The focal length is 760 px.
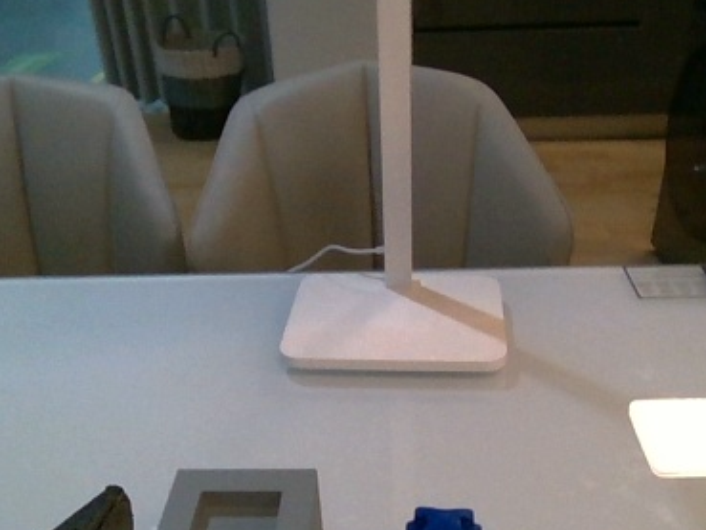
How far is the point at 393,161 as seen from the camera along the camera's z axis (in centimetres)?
71.9

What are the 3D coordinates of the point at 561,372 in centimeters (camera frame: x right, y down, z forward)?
(19.6, 10.1, 70.2)

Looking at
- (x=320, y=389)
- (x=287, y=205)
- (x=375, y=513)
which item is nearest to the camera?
(x=375, y=513)

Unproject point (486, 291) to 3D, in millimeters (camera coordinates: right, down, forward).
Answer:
(138, 28, 783)

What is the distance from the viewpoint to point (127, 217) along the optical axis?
38.84 inches

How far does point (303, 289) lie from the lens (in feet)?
2.63

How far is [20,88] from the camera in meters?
1.04

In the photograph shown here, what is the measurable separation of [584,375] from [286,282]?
355 millimetres

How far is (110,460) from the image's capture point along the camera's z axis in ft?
1.99

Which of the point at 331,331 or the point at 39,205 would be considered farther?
the point at 39,205

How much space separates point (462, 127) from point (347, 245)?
0.21 meters

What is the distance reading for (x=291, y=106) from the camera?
983mm

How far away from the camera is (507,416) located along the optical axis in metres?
0.65

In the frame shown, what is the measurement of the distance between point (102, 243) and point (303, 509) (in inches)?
26.61

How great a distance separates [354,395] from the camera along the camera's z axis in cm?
69.1

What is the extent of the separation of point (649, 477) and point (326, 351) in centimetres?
29.9

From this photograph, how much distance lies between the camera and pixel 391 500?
1.808 ft

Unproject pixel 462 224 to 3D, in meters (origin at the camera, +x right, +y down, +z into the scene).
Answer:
(0.142, -0.051, 0.994)

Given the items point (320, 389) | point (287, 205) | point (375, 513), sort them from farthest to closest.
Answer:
1. point (287, 205)
2. point (320, 389)
3. point (375, 513)

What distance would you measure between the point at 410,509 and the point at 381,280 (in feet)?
1.04

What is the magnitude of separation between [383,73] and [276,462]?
350 millimetres

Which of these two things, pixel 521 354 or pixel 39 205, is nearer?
pixel 521 354

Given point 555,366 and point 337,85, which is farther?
point 337,85
